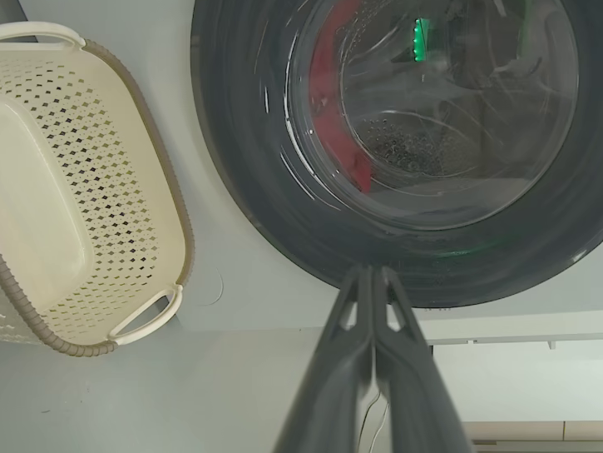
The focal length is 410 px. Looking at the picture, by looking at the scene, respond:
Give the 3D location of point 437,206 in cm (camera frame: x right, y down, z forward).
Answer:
(14.8, -2.1, 42.6)

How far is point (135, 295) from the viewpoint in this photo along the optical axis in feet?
1.407

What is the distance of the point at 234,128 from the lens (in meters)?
0.413

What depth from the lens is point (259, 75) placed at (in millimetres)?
399

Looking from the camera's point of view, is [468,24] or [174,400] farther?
[174,400]

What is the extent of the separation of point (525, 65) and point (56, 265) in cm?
50.7

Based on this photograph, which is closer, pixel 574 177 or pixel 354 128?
pixel 574 177

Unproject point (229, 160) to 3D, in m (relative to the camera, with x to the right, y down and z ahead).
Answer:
(-0.070, -0.067, 0.426)

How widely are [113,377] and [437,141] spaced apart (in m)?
0.517

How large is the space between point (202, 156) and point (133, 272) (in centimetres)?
14.1

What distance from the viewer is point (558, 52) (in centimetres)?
32.5

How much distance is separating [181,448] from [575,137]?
72.1cm

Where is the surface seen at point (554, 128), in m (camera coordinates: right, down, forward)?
(0.234, -0.090, 0.345)

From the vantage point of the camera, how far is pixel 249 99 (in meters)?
0.405

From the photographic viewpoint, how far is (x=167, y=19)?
1.303ft

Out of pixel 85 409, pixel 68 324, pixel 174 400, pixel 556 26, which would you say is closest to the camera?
pixel 556 26

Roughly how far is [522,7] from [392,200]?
22.5cm

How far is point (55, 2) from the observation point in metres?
0.414

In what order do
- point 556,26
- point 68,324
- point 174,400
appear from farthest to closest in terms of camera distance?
point 174,400
point 68,324
point 556,26

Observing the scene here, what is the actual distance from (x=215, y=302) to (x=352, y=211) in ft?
0.839

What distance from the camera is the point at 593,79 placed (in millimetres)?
311

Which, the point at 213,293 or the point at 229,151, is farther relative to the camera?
the point at 213,293

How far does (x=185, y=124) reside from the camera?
45.5 cm
